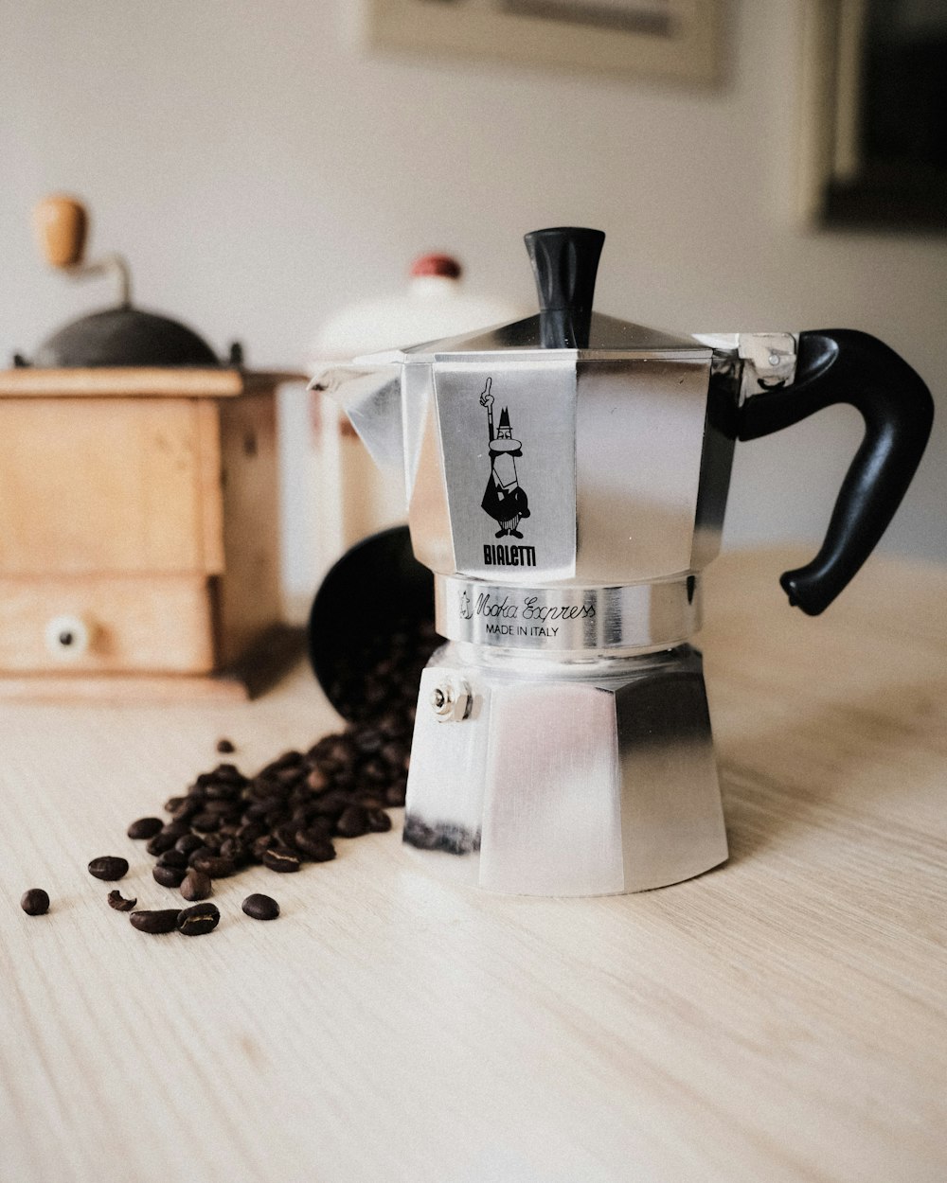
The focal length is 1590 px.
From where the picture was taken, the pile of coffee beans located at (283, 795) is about 430mm away.
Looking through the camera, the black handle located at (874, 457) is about 373mm away.
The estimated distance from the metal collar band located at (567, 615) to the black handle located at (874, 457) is 82mm.
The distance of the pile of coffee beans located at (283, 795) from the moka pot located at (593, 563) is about 121mm.
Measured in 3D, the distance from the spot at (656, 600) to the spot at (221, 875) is 125mm.
